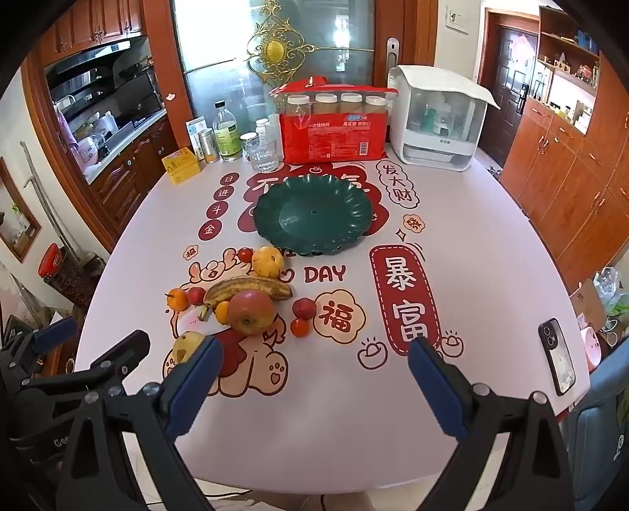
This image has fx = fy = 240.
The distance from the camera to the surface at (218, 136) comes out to 0.596 metres.
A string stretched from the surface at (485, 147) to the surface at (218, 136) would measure 3.073 metres.
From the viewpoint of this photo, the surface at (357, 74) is 0.558 metres away.
